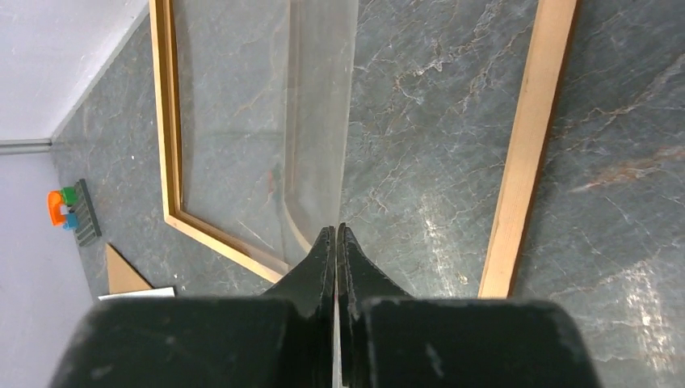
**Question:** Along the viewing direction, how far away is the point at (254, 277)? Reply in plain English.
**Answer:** That's 41.0 centimeters.

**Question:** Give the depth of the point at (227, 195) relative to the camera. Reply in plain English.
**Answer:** It's roughly 41.2 centimeters from the lens.

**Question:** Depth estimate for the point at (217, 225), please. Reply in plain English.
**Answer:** Roughly 43.8 centimeters.

